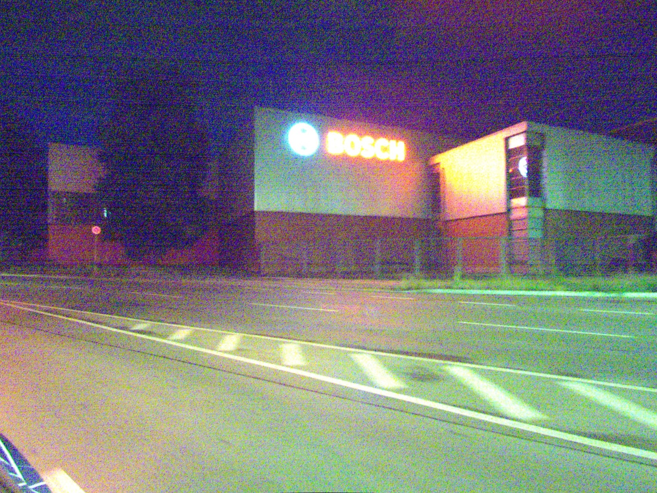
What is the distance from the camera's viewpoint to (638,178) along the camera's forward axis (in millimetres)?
30428

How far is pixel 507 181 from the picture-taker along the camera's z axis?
2739 centimetres

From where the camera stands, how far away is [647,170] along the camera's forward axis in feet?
102

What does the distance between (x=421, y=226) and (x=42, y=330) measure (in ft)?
97.6

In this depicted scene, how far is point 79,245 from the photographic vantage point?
38.1 meters

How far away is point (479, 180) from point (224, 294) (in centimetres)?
2138

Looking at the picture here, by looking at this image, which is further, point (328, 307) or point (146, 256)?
point (146, 256)

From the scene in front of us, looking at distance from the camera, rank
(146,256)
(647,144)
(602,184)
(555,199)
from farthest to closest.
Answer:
(146,256), (647,144), (602,184), (555,199)

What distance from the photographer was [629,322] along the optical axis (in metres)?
8.37

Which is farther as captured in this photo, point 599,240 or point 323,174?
point 323,174

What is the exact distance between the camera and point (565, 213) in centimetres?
2714

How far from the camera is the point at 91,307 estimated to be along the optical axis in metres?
11.8

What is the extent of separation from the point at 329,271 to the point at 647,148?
2584 cm

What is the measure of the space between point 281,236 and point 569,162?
20202 mm

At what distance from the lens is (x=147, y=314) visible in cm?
1028

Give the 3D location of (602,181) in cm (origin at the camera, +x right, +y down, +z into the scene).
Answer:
(1923, -444, 2875)

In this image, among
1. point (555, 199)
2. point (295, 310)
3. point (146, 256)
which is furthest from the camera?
point (146, 256)

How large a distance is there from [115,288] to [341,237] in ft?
56.8

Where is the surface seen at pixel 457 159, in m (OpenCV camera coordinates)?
(9.94, -6.48, 31.47)

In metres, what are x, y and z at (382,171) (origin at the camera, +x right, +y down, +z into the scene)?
(4.35, -5.91, 33.13)

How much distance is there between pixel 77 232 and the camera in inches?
1499

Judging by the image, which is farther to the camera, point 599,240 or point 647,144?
point 647,144

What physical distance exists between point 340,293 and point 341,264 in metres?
10.4
